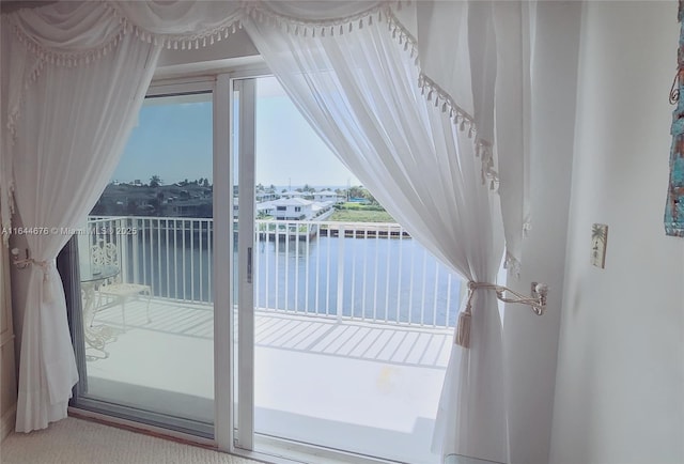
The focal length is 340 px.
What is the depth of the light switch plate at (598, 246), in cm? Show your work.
Endpoints: (600, 223), (597, 267)
Real size ≈ 14.7 cm
Apparent size = √((600 - 597)² + (267 - 223)²) = 44 px
Distance from the camera = focal length · real size / apparent size = 340 · 14.7 / 44 = 113.6 cm
